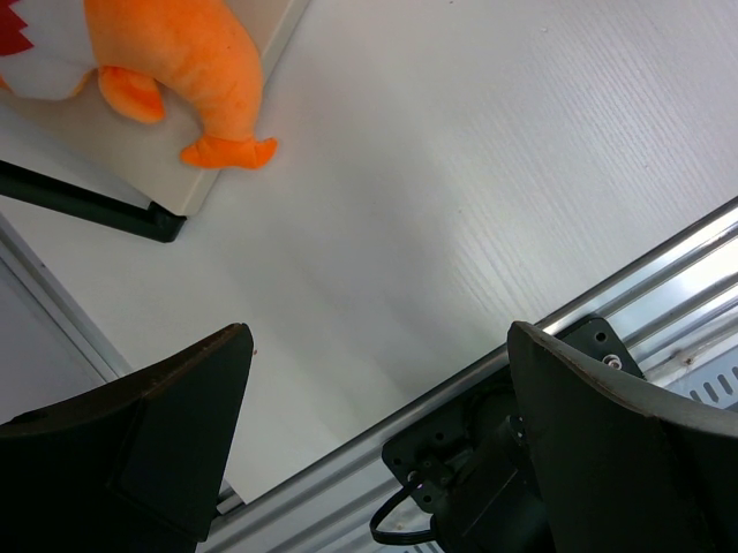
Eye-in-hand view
Which one is closer up, the point at x=347, y=361 or the orange fish at x=185, y=58?
The orange fish at x=185, y=58
Which one is closer up, the point at x=664, y=419 or the point at x=371, y=343?
The point at x=664, y=419
Which one is closer up, the point at x=283, y=383 or the point at x=164, y=180?
The point at x=164, y=180
